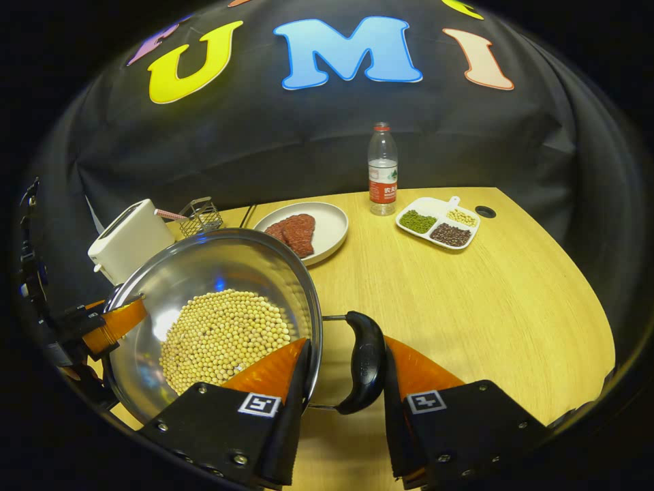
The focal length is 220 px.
Locate the pot with one point.
=> (214, 273)
From the spot at pixel (293, 371), how far is the divided bean tray at (439, 224)?
=> Roughly 0.409 meters
Find the wooden table. Give the pixel, then the depth in m.
=> (480, 301), 0.256 meters
How far away from the viewer does the spot at pixel (253, 189) sit?
=> Roughly 0.585 meters
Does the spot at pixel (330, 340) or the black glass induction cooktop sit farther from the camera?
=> I can't find the black glass induction cooktop in this picture.
